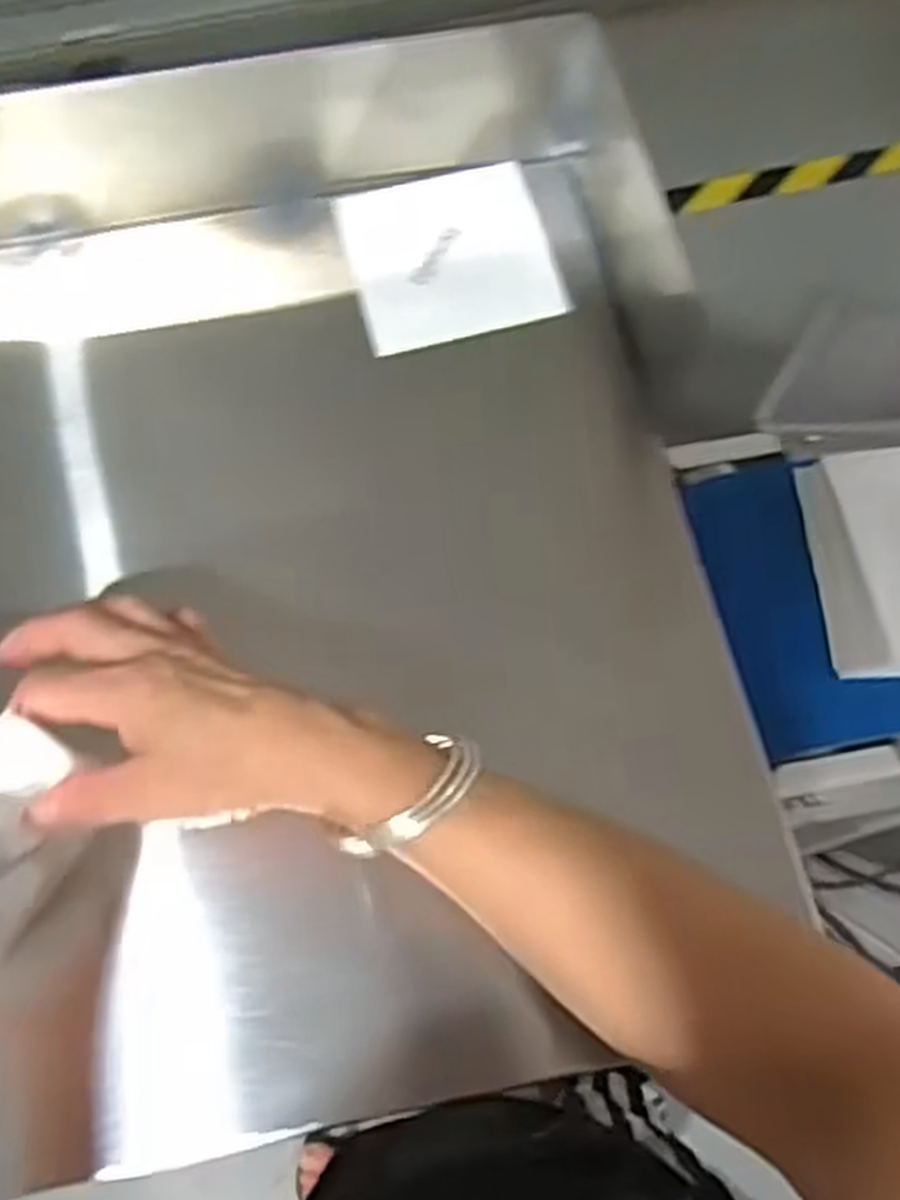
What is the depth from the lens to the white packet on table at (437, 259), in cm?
58.9
